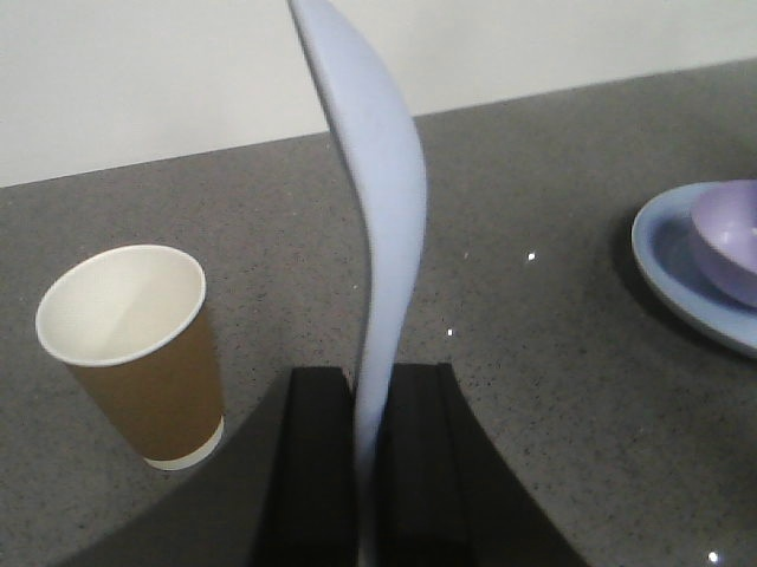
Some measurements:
Q1. Was the camera aimed too far left to have the cup centred?
A1. No.

Q2. Would the test x < width / 2 evaluate to true for the cup?
A2. Yes.

